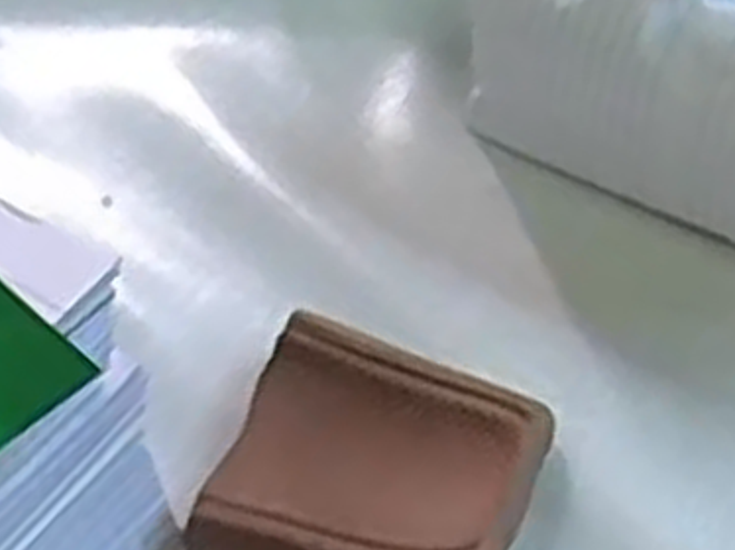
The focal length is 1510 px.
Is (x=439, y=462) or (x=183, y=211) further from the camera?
(x=183, y=211)

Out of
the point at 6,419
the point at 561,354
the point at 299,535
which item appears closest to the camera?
the point at 6,419

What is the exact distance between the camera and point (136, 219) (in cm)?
54.6

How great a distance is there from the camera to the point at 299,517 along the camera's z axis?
17.53 inches

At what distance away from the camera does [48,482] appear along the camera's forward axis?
1.282 feet

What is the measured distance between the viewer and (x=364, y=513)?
0.444 metres

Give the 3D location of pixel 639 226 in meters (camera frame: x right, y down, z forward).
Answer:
(0.096, -0.017, 0.527)

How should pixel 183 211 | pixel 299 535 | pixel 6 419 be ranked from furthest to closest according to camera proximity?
1. pixel 183 211
2. pixel 299 535
3. pixel 6 419

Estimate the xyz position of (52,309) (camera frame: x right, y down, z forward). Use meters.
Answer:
(-0.078, 0.008, 0.376)

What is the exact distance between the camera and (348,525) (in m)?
0.442

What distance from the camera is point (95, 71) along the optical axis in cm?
59.7

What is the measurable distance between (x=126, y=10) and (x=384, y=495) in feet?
0.883

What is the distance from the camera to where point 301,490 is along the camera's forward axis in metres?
0.451

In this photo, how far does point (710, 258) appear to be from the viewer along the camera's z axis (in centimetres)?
51.8

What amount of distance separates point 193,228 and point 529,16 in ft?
0.474

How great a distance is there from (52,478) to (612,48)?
0.220 meters

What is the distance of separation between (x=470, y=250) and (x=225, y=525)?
14.0 cm

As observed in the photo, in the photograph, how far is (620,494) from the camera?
462 mm

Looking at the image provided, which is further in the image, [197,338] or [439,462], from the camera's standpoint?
[197,338]

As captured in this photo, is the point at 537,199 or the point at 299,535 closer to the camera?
the point at 299,535

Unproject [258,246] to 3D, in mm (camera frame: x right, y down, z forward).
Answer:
(-39, -10, 544)

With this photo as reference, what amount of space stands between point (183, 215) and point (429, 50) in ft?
0.414

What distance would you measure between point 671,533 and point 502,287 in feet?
0.345
